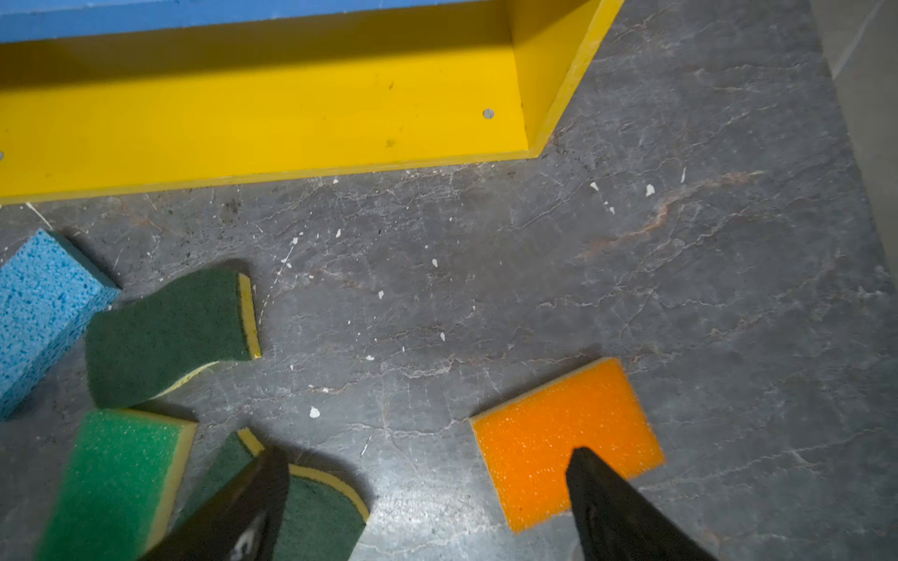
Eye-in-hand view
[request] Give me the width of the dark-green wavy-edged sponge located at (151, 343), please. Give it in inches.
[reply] 2.6 in
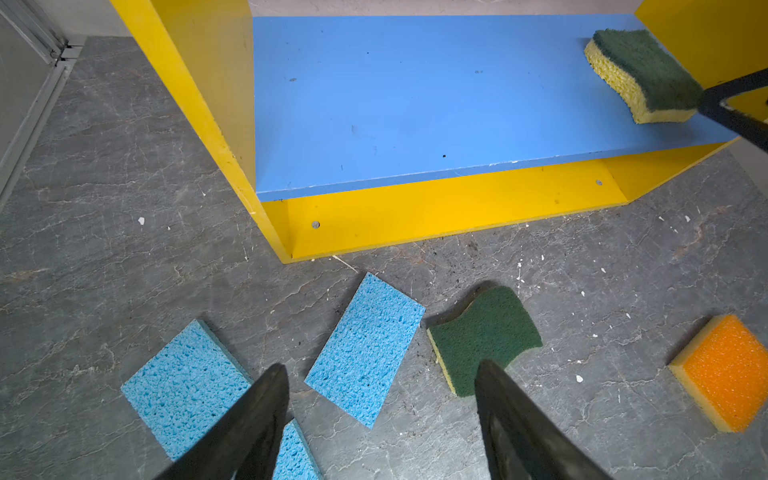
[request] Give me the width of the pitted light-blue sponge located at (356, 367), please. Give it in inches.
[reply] 2.9 in
